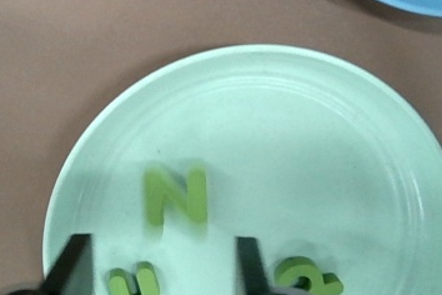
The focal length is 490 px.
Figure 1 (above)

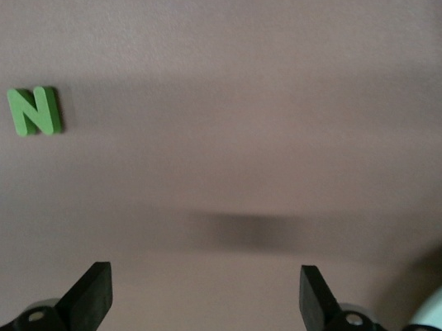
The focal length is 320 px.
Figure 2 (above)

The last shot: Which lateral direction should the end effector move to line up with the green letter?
left
